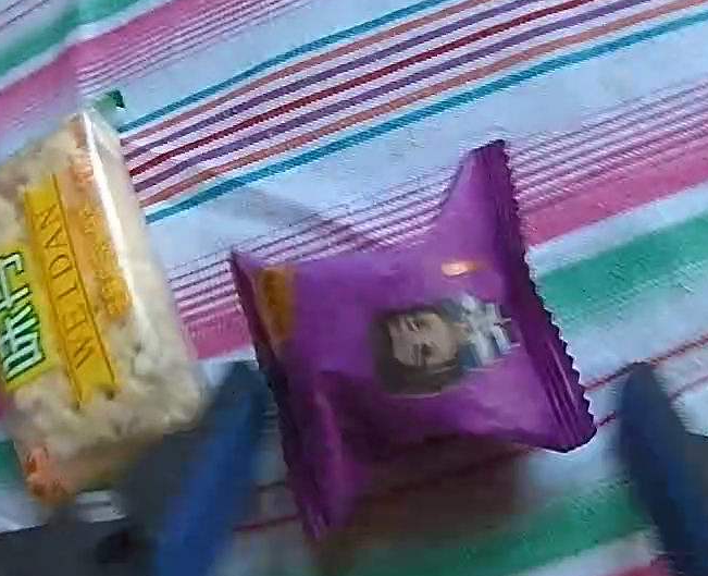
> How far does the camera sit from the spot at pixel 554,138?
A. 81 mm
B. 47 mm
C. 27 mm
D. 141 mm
D
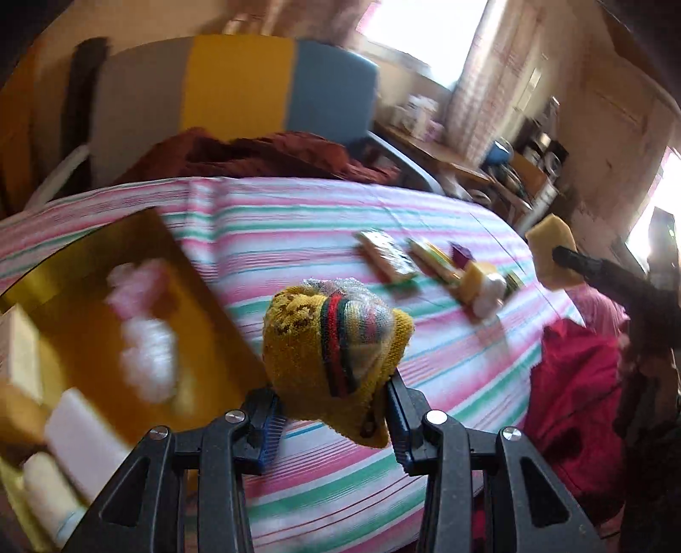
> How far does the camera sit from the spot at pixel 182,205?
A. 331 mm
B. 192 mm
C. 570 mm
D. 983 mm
A
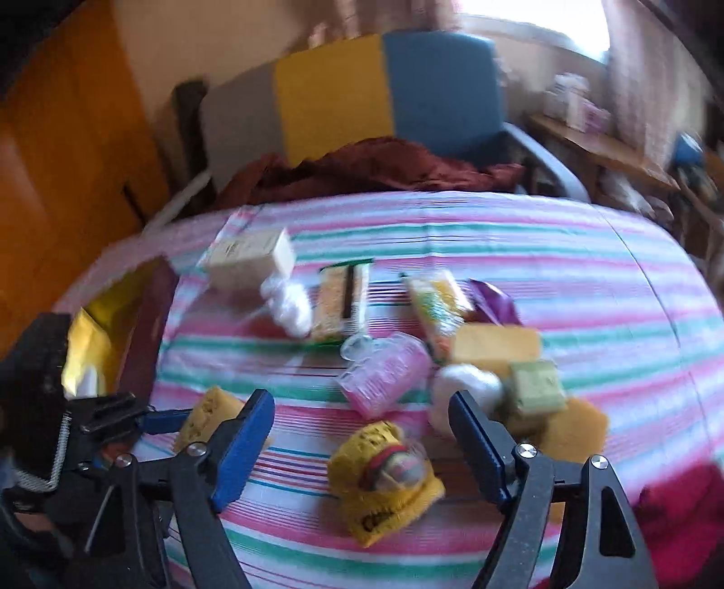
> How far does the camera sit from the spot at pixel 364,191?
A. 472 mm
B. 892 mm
A
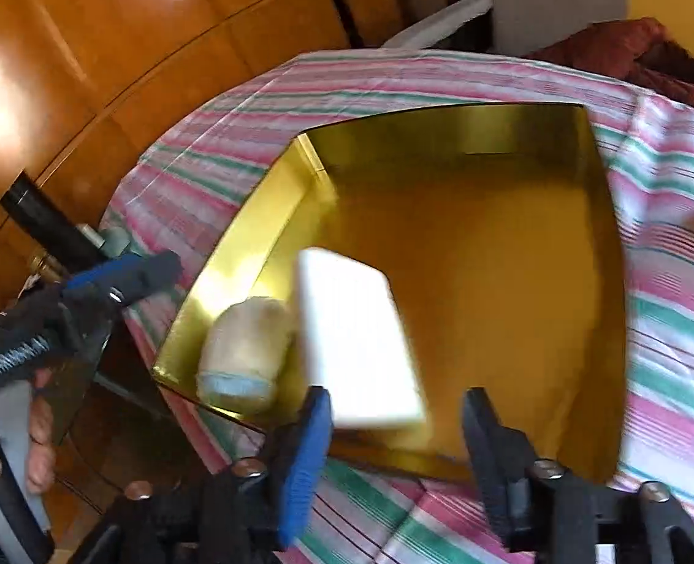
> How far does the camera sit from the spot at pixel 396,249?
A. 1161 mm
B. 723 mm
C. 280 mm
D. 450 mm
C
